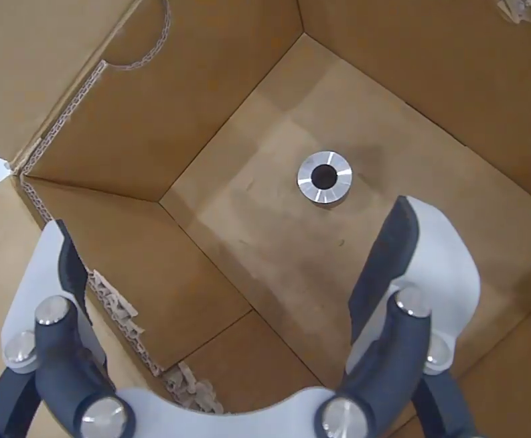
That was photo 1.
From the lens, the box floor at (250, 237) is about 12 in away.
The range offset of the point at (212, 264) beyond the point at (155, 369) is 6 in.
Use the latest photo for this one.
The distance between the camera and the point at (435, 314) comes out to 3 in.
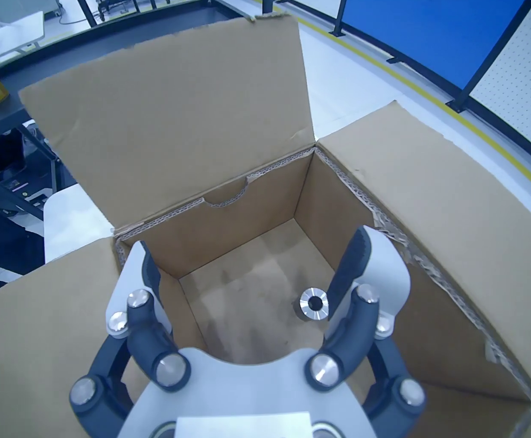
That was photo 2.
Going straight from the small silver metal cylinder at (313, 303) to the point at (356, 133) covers 8 in.
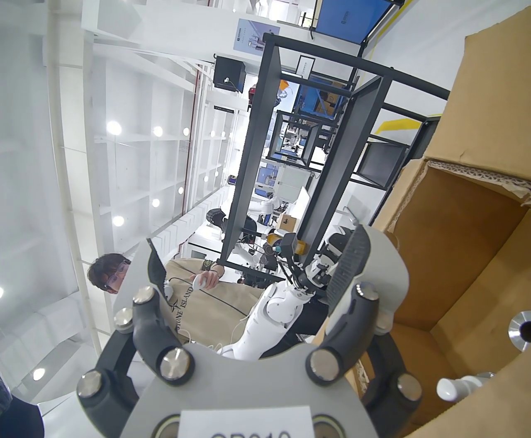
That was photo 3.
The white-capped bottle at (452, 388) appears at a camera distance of 5 in.
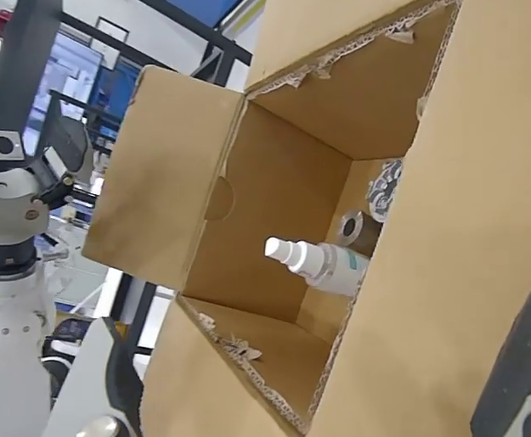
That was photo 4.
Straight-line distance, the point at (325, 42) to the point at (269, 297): 12 in.
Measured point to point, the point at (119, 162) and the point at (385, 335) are 15 in apart.
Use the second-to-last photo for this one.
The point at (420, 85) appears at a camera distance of 20 in.
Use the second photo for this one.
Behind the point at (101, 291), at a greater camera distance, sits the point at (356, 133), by 3 in.
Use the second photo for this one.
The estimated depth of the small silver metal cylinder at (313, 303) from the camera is 11 in.
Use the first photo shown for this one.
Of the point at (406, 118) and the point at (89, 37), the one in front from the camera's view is the point at (89, 37).
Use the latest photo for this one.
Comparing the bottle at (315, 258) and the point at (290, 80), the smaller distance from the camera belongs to the bottle at (315, 258).
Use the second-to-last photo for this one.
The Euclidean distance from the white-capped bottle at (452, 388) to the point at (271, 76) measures 29 in.
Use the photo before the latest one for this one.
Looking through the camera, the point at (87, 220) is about 126 in away.
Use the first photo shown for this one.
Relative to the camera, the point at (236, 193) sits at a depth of 12 in.
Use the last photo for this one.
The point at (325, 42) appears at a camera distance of 12 in.
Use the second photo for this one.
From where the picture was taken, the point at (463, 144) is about 56 in away.
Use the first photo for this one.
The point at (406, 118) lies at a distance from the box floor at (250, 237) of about 7 in.
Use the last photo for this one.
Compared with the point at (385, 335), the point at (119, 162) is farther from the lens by 12 in.
